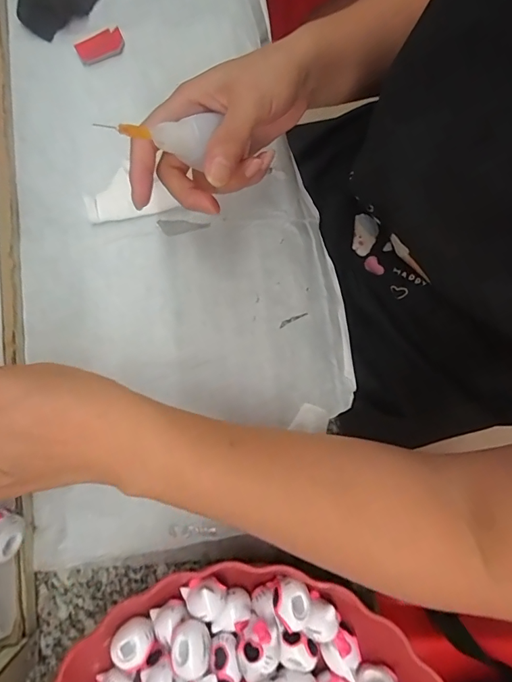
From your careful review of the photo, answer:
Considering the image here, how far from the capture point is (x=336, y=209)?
0.394 metres

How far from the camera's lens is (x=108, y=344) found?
0.993ft

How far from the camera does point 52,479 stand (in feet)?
0.727

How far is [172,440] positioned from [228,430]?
0.030 meters

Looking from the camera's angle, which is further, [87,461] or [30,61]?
[30,61]

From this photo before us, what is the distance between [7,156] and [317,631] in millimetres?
387

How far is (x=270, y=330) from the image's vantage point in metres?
0.307

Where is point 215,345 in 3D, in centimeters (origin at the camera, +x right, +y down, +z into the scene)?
(-2.9, 0.1, 30.6)

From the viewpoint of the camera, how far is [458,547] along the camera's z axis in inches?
9.05

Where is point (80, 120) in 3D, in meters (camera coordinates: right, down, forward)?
(-0.142, -0.178, 0.313)

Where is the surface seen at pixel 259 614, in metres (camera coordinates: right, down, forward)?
(0.001, 0.160, 0.281)

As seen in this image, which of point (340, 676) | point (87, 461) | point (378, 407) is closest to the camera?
point (87, 461)

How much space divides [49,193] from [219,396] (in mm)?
200

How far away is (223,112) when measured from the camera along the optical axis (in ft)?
0.724

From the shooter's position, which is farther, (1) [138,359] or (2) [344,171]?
(2) [344,171]

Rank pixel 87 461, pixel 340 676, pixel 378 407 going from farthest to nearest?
pixel 378 407 > pixel 340 676 > pixel 87 461

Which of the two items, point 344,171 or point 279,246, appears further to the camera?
point 344,171

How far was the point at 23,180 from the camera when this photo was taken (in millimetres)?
305

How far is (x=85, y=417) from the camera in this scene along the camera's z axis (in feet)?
0.690

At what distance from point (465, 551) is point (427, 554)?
0.058ft

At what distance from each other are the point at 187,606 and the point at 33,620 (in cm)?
10.4

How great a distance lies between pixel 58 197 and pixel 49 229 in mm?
26

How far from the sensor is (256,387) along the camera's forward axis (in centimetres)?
30.4
